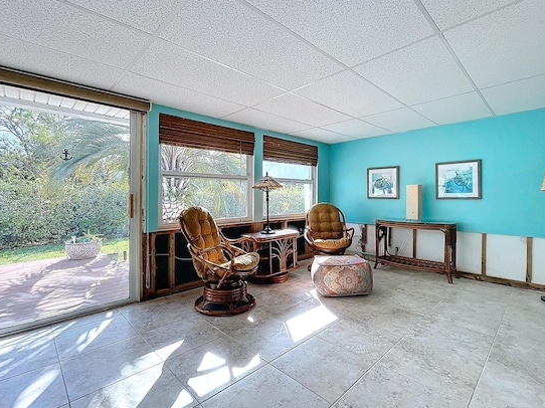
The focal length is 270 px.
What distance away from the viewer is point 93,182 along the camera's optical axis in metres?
3.03

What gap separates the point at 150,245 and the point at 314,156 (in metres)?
3.58

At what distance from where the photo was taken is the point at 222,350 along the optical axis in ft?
7.31

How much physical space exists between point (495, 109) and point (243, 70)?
3362 mm

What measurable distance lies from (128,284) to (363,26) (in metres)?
3.58

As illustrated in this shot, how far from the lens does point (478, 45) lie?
194 cm

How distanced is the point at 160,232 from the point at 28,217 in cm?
124

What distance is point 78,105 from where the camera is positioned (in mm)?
2915

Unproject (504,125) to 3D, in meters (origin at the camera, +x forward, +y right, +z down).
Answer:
(3.68, 3.28, -1.12)

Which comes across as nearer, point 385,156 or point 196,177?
point 196,177

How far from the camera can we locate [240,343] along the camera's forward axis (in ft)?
7.64

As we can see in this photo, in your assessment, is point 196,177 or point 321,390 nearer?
point 321,390

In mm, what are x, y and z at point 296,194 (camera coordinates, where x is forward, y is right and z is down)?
(5432, 486, -208)

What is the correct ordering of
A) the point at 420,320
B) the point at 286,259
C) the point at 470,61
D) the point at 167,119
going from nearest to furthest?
1. the point at 470,61
2. the point at 420,320
3. the point at 167,119
4. the point at 286,259

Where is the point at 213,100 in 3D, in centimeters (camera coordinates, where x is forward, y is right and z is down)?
(320, -70, -125)

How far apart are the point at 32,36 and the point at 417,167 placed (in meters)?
5.03

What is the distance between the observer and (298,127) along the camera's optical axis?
4.43 metres

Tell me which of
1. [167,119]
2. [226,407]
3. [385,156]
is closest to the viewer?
[226,407]

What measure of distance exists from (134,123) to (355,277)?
3.24 m

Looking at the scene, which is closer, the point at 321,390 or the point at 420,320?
the point at 321,390

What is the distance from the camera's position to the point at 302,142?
530 centimetres

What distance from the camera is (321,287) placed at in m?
3.34

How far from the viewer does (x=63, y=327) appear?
270 cm
